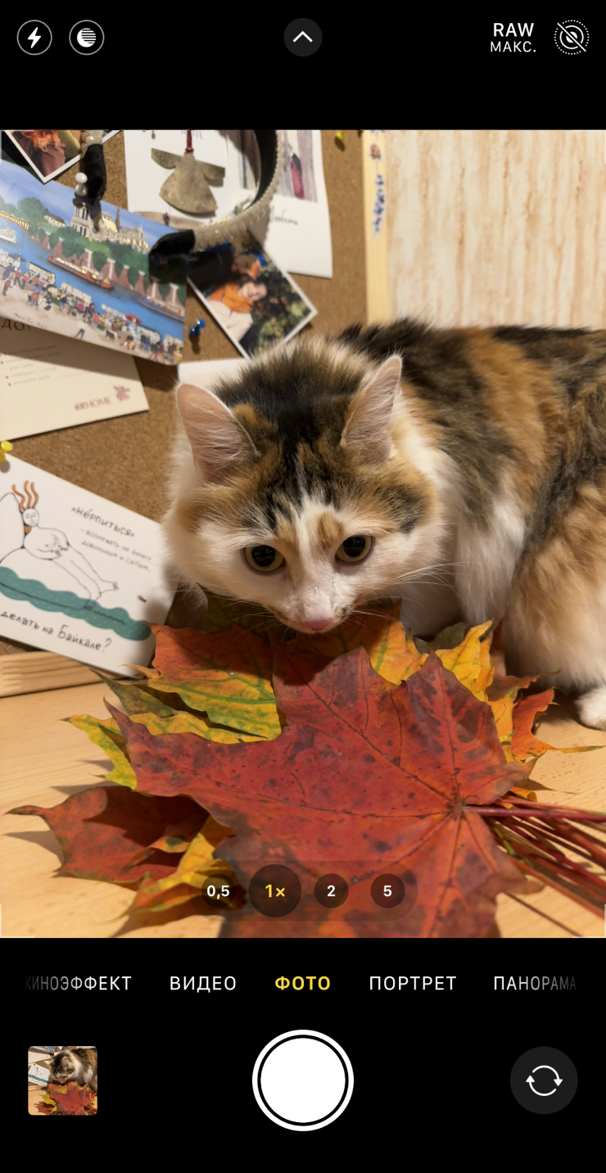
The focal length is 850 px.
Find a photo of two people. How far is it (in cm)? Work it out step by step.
Position in the image: (250, 295)
Edges: (201, 254), (292, 336)
Size in pixels = √((292 − 201)² + (336 − 254)²) = 122 px
Actual size ≈ 8.3 cm
Depth = focal length × actual size / size in pixels = 850 × 8.3 / 122 = 57.8 cm
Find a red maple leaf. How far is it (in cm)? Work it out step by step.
Position in the image: (355, 794)
Edges: (124, 735), (524, 882)
Size in pixels = √((524 − 124)² + (882 − 735)²) = 426 px
Actual size ≈ 15.6 cm
Depth = focal length × actual size / size in pixels = 850 × 15.6 / 426 = 31.1 cm
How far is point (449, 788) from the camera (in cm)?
31.3
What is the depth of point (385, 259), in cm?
65.2
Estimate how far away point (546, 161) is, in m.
0.591
